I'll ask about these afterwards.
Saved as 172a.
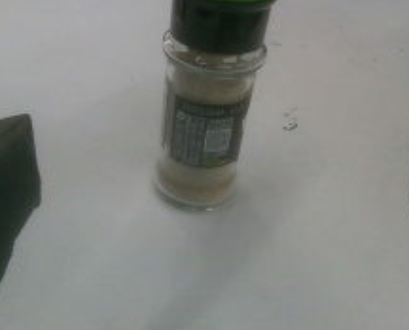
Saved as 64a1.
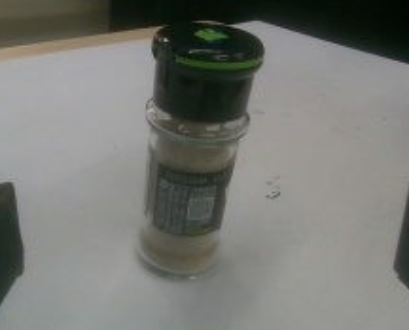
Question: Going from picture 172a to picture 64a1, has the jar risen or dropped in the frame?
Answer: dropped

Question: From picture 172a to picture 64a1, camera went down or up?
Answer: up

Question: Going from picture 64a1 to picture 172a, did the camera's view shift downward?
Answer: yes

